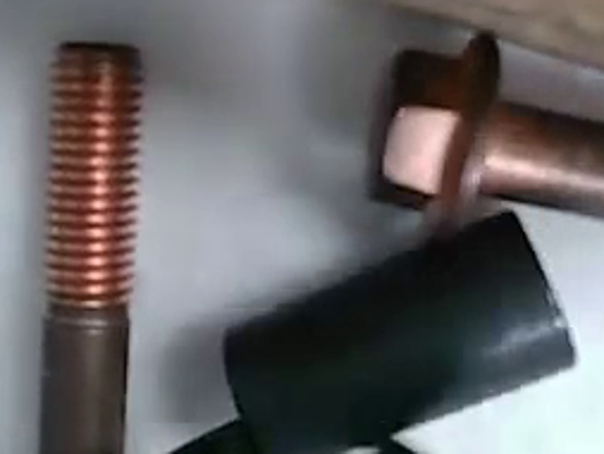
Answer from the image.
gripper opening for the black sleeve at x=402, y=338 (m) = 0.02
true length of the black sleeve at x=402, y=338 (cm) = 4
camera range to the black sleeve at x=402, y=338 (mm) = 116
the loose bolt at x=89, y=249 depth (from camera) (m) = 0.12
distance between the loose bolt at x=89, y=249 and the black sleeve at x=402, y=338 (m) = 0.04
